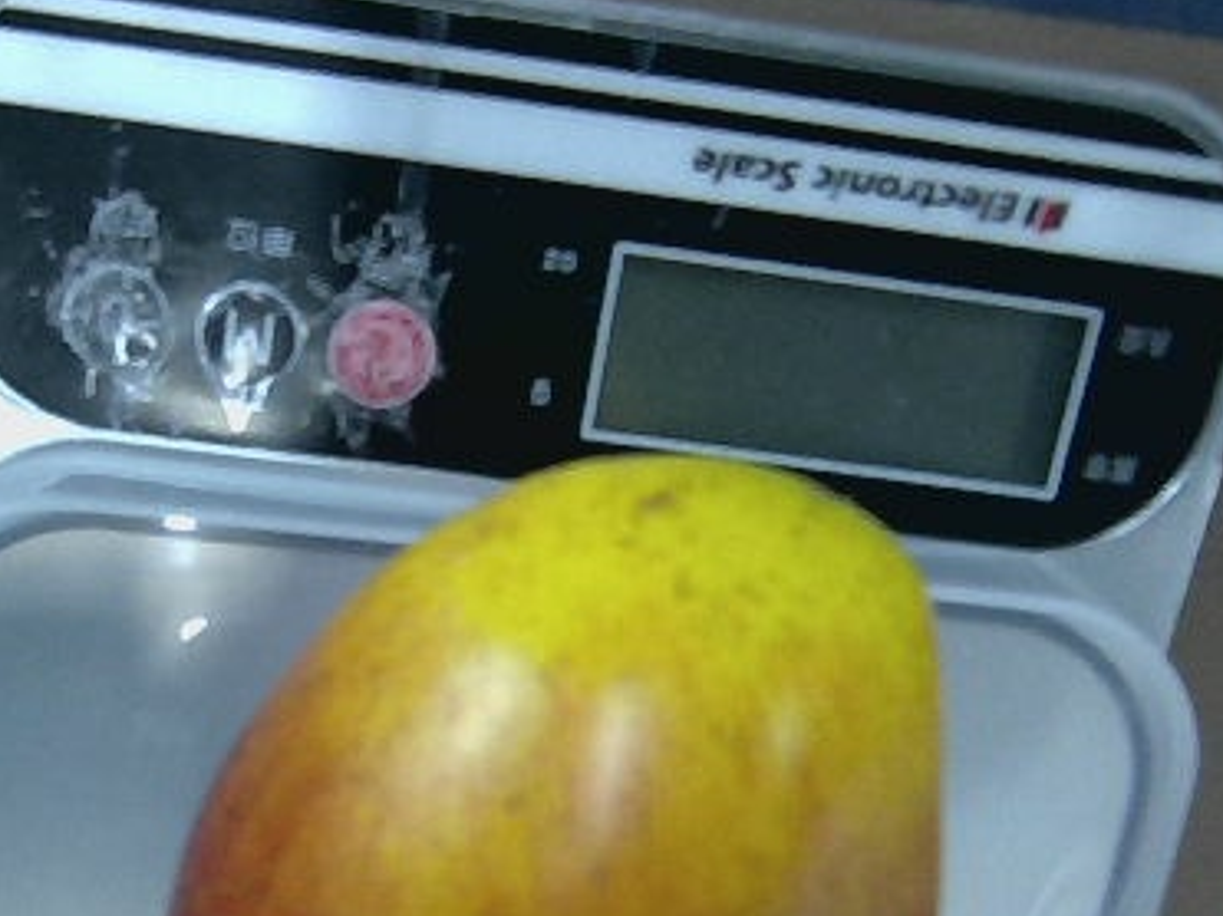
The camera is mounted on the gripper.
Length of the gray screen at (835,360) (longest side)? 5.6 centimeters
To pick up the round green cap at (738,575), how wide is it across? No round green cap visible
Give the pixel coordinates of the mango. (578,907)
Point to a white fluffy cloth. White fluffy cloth not found
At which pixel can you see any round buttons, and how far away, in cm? (242,341), 17.2 centimeters
